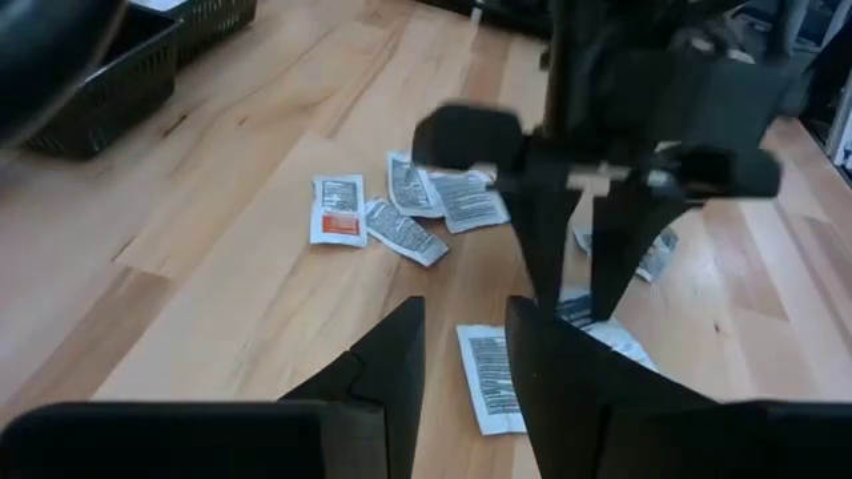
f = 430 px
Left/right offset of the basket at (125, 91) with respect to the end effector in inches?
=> Left 7.6 inches
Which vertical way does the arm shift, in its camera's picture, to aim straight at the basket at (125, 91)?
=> Up
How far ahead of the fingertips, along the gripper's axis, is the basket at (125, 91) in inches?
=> 6.8 inches
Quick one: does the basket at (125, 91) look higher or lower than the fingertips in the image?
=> Higher
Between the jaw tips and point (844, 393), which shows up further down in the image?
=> Point (844, 393)
